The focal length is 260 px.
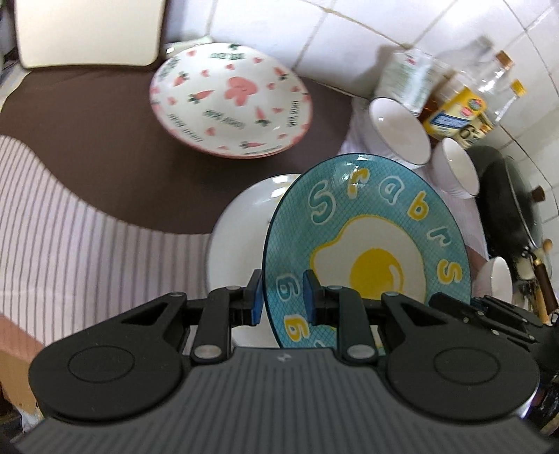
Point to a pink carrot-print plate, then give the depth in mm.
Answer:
(231,101), 299 mm

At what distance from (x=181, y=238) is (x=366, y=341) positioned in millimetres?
211

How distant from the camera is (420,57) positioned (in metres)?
0.30

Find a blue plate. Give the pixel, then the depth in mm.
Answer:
(366, 244), 201 mm

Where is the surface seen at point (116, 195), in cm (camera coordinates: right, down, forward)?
(-16.7, -2.5, 22.4)

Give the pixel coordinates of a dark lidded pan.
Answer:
(506, 195)

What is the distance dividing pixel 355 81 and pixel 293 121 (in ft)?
0.53

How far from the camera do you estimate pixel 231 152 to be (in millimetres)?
263

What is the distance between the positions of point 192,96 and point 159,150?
0.272ft

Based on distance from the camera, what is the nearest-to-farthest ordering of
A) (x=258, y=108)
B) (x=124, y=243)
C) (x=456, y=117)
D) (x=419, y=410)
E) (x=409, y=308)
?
(x=419, y=410) < (x=409, y=308) < (x=124, y=243) < (x=258, y=108) < (x=456, y=117)

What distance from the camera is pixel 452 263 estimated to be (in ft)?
0.66

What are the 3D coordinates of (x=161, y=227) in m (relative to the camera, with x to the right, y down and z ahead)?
(-0.117, 0.007, 0.233)

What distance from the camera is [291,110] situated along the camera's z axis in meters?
0.32

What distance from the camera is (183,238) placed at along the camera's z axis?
238 mm

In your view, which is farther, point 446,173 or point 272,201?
point 446,173

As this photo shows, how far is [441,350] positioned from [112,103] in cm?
36.2

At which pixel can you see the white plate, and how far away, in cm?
(238, 238), 25.3 cm

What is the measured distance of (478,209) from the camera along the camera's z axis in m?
0.49

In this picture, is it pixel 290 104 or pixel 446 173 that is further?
pixel 446 173

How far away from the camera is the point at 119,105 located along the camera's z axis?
248mm

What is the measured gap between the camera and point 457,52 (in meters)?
0.28
